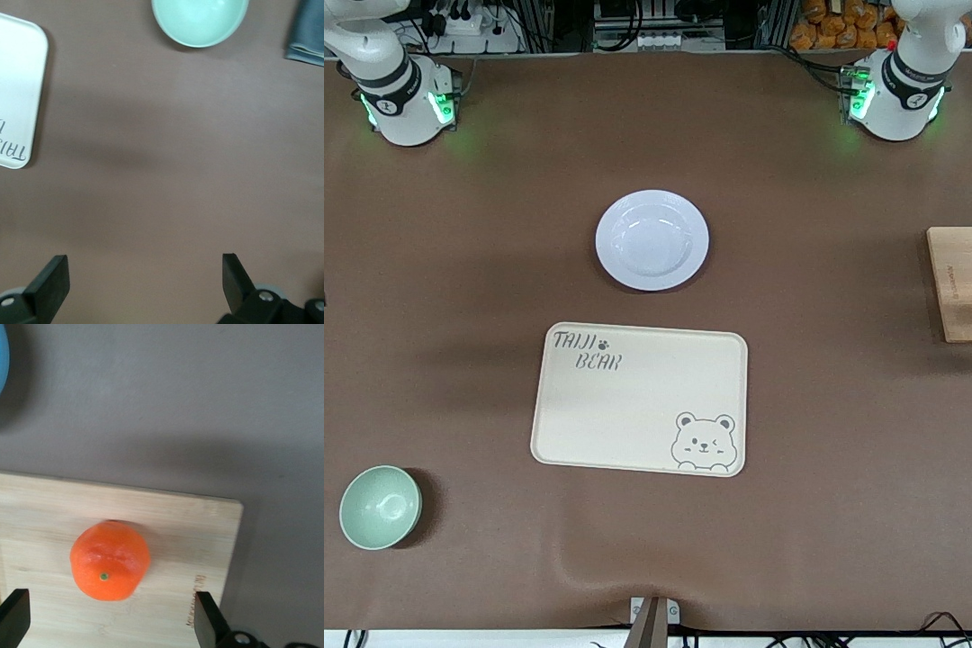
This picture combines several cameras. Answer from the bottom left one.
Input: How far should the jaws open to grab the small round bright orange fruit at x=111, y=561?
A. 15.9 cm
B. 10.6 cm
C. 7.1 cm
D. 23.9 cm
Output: C
